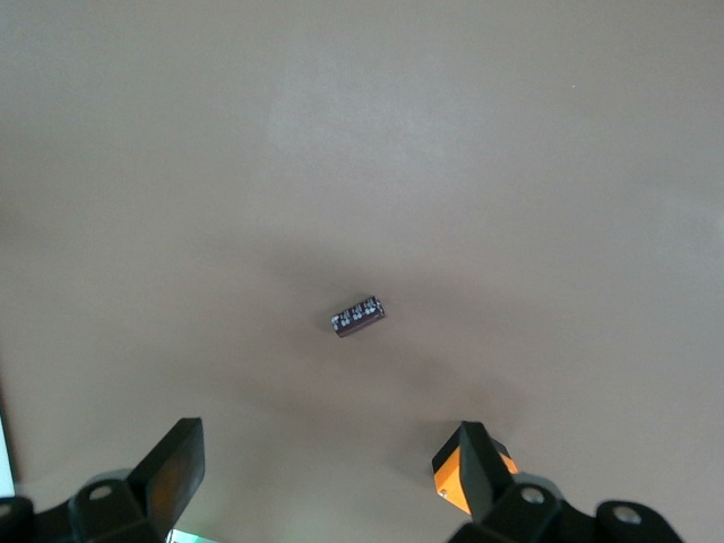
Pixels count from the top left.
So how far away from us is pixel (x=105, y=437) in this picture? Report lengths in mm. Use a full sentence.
Measured from the camera, pixel (x=105, y=437) is 602 millimeters away.
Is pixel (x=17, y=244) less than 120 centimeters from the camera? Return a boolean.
true
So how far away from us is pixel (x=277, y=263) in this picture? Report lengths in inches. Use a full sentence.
Measured from the camera, pixel (x=277, y=263) is 21.5 inches away.
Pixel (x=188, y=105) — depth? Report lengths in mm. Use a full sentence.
Pixel (x=188, y=105) sits 515 millimeters from the camera.
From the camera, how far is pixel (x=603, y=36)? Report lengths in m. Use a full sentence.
The camera is separated from pixel (x=603, y=36) by 0.486 meters.
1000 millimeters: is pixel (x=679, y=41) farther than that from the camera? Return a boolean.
false
